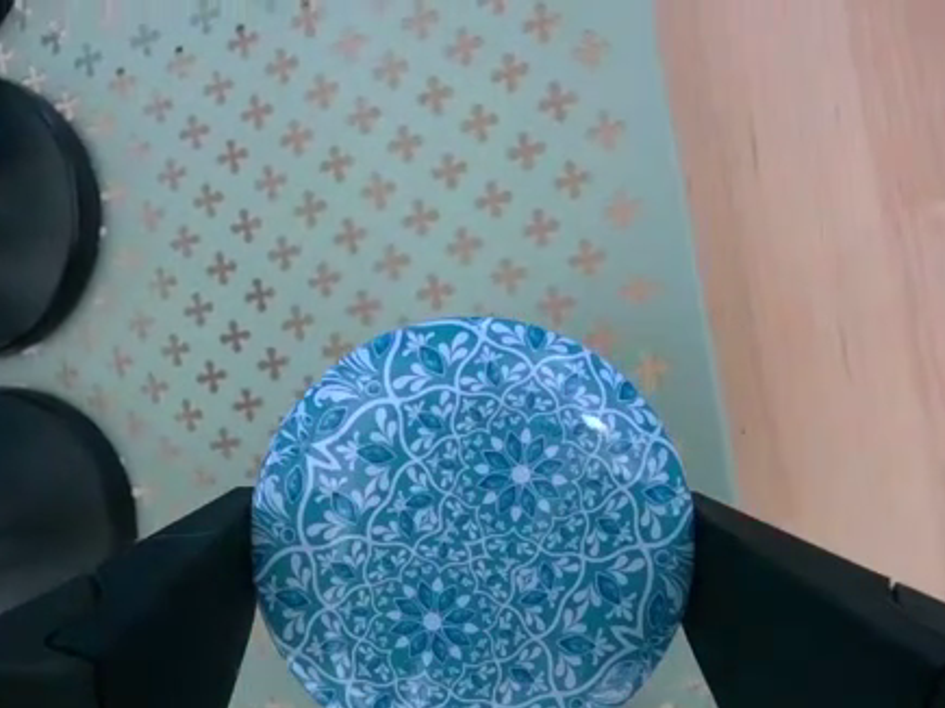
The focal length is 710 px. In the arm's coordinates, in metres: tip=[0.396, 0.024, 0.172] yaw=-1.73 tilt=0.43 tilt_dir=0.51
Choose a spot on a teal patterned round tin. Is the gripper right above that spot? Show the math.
Teal patterned round tin: pixel (472, 539)
Going straight down, the gripper lands at: (462, 519)
Error right in the picture ≈ 0.004 m
Error up in the picture ≈ 0.000 m
Picture right, in the arm's axes = (cos(yaw), sin(yaw)) = (cos(-1.73), sin(-1.73)) = (-0.159, -0.987)
Picture up, in the arm's axes = (-sin(yaw), cos(yaw)) = (0.987, -0.159)
Move = error right × picture right + error up × picture up = 0.004 × (-0.159, -0.987) + 0.000 × (0.987, -0.159) = (-0.001, -0.004) m
Goal = tip + move = (0.396, 0.024) + (-0.001, -0.004) = (0.395, 0.020) m
Distance to move = √((-0.001)² + (-0.004)²) = 0.004 m
Lined up (within 0.02 m)? 0.004 < 0.02, so yes
